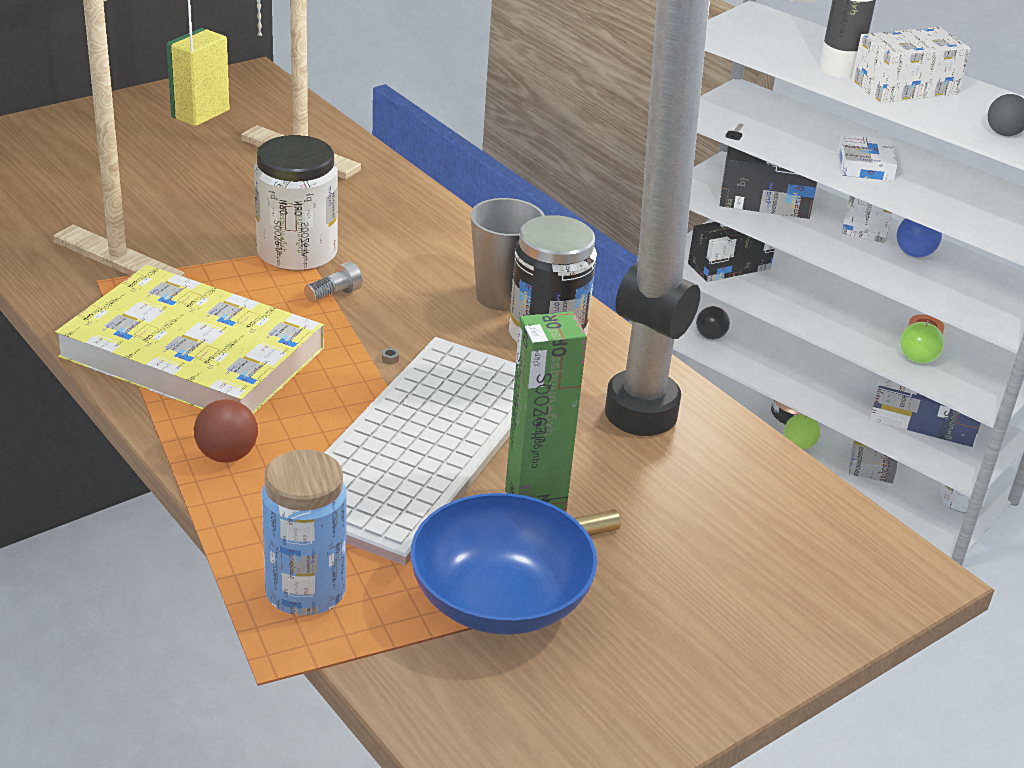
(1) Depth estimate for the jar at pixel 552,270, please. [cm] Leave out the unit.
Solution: 148
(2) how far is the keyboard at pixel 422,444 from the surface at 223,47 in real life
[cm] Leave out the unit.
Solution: 55
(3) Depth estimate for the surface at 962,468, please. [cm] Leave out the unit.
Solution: 232
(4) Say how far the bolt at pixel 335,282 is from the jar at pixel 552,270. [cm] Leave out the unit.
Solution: 25
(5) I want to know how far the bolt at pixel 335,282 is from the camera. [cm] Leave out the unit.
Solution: 158
